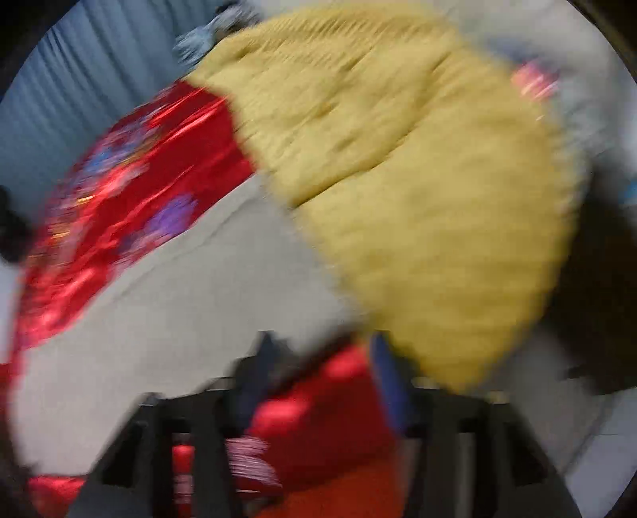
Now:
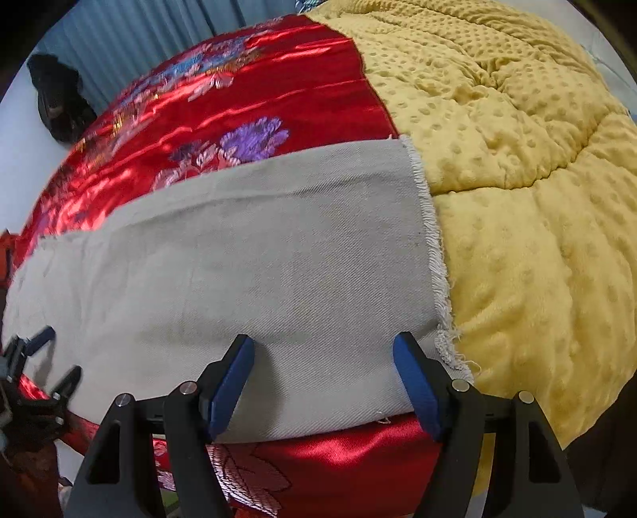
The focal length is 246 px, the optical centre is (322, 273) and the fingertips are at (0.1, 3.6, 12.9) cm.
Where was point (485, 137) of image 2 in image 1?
[334, 142]
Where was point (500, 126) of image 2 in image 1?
[348, 126]
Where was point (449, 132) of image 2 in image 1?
[306, 152]
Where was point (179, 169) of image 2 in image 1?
[127, 257]
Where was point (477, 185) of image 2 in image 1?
[333, 182]
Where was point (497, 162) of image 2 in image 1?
[344, 159]
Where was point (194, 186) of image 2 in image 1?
[142, 264]
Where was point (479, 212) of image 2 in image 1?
[336, 201]
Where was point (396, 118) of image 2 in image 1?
[266, 159]
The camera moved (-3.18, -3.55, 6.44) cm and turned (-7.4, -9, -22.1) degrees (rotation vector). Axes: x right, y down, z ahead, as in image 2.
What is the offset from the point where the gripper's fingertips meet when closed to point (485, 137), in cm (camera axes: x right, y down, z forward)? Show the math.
In image 1: (334, 142)
Lens distortion: too large to triangulate
Depth ≈ 16.4 cm
Right of the camera ≈ 15.1 cm
Down from the camera ≈ -12.6 cm
Offset = (right, down, depth) − fingertips = (15.1, -12.6, 16.4) − (0.1, 3.6, 12.9) = (15.0, -16.2, 3.5) cm
Would the fingertips close on that exact spot? no
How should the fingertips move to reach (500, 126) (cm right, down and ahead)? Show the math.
In image 1: (348, 126)
Lens distortion: too large to triangulate
Depth ≈ 15.7 cm
Right of the camera ≈ 17.3 cm
Down from the camera ≈ -14.2 cm
Offset = (right, down, depth) − fingertips = (17.3, -14.2, 15.7) − (0.1, 3.6, 12.9) = (17.2, -17.8, 2.8) cm
Would the fingertips close on that exact spot? no
